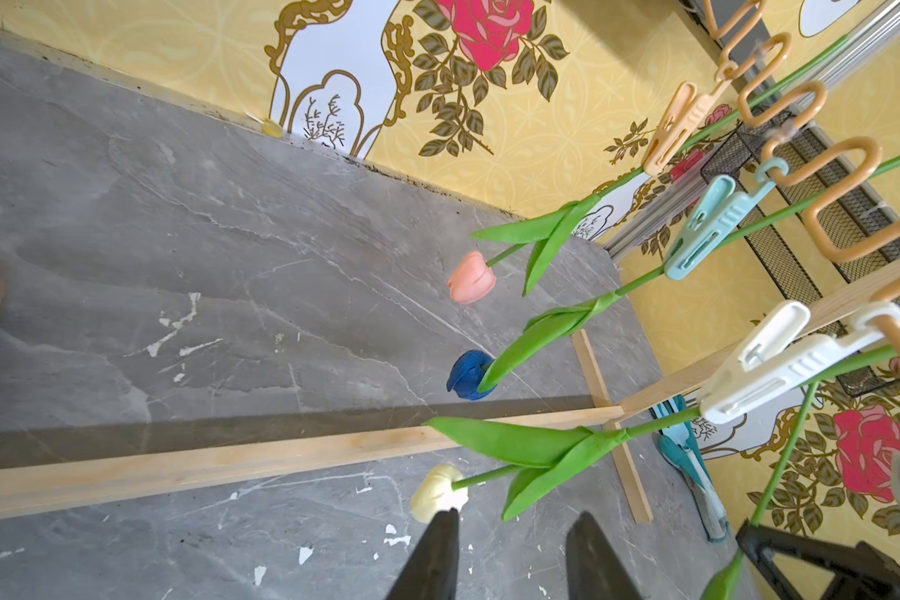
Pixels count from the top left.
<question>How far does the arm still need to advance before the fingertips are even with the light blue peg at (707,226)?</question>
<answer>Approx. 13.9 cm.</answer>
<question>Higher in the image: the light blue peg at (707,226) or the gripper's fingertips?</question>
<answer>In the image, the light blue peg at (707,226) appears higher than the gripper's fingertips.</answer>
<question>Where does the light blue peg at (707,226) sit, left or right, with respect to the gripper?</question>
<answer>Right, as far as I can tell.</answer>
